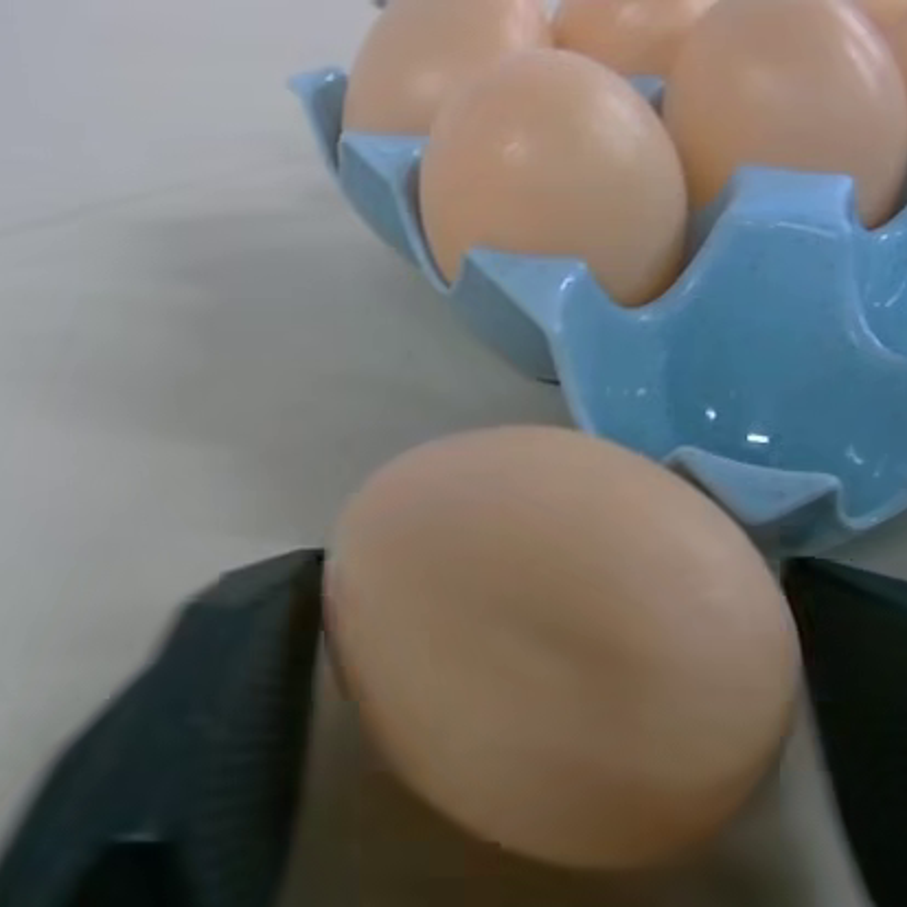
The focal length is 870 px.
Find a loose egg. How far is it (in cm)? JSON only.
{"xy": [553, 638], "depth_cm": 7.5}
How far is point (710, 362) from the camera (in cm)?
12.0
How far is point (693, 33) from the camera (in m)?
0.136
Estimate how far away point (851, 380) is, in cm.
11.7
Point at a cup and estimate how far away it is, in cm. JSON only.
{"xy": [789, 423], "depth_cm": 11.8}
